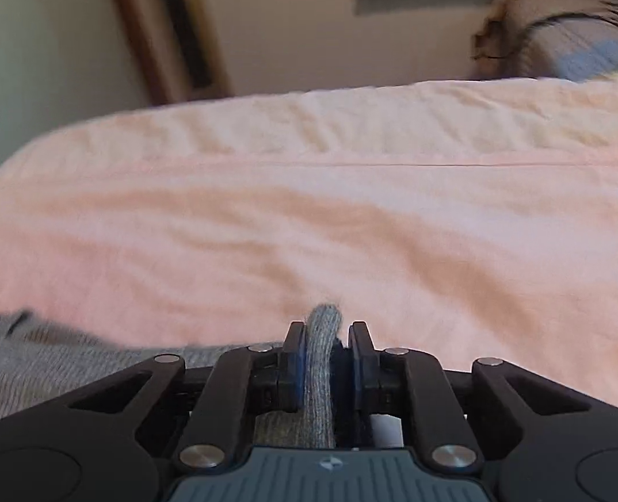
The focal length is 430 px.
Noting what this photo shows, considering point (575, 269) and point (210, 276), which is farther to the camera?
point (210, 276)

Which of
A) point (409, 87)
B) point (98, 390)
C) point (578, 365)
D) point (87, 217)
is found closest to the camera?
point (98, 390)

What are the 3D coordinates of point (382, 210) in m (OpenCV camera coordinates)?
(0.046, -0.025, 0.264)

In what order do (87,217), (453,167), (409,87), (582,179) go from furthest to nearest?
(409,87)
(87,217)
(453,167)
(582,179)

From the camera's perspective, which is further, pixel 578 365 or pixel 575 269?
pixel 575 269

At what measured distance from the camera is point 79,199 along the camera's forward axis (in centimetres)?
39.2

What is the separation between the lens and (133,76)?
1262 millimetres

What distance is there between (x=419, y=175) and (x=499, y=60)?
0.749m

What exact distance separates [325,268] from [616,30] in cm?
71.6

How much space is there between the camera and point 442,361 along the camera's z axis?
18.0cm

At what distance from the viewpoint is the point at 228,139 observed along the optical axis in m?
0.403

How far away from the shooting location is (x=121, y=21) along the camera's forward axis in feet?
3.803

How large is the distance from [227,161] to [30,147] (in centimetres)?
46.7

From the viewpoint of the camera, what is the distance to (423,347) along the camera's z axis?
18.9cm

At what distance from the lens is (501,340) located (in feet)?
0.589

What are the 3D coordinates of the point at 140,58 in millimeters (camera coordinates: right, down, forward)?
(-573, -634, 1249)

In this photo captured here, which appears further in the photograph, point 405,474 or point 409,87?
point 409,87

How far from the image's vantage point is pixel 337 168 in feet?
1.034

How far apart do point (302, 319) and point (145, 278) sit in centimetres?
12.2

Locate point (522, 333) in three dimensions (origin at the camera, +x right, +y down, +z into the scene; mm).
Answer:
(98, 39, 178)

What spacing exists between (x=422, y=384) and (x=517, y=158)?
25.5 cm

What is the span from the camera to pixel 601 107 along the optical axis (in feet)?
1.004

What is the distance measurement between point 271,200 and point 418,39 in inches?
38.63
